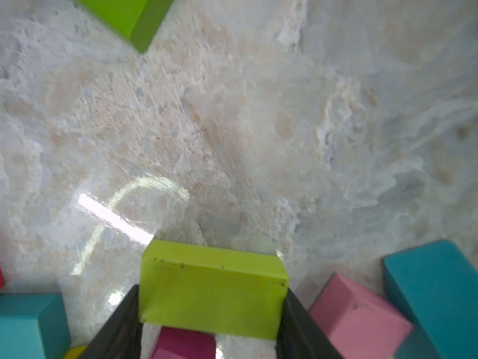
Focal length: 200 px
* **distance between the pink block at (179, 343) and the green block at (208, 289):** 3 centimeters
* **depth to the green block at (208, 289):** 8 centimeters
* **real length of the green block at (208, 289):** 6 centimeters
